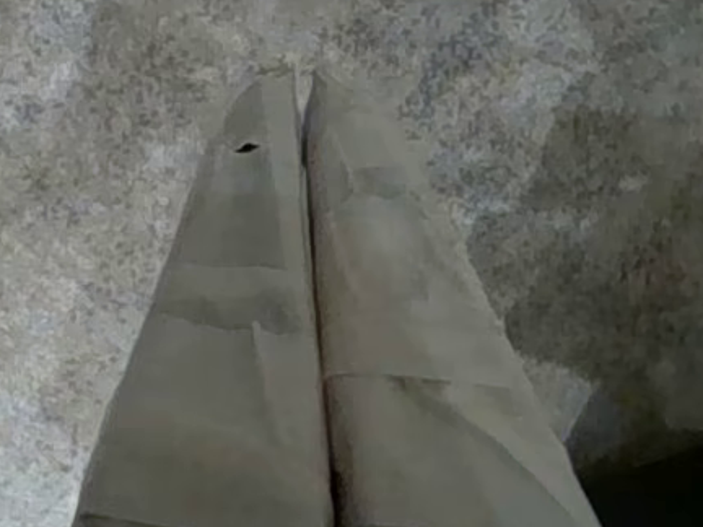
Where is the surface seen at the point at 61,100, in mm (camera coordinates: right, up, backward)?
(-133, 74, -464)

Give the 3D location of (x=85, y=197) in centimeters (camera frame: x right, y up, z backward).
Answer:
(-12.6, 3.1, -48.3)

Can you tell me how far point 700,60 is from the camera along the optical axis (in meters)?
0.485

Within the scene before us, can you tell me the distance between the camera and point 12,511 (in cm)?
55.0

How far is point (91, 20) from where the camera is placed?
0.450m

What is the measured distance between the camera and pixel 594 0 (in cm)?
46.9

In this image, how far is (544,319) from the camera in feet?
1.741

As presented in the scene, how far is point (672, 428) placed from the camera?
562mm

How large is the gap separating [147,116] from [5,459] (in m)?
0.200

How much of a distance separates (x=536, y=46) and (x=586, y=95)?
0.108 feet

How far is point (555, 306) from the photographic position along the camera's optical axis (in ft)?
1.732

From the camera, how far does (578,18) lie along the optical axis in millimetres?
472

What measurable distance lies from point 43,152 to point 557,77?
0.236m

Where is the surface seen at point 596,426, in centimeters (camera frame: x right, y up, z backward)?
(11.8, -8.0, -55.7)

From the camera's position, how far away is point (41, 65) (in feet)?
1.497
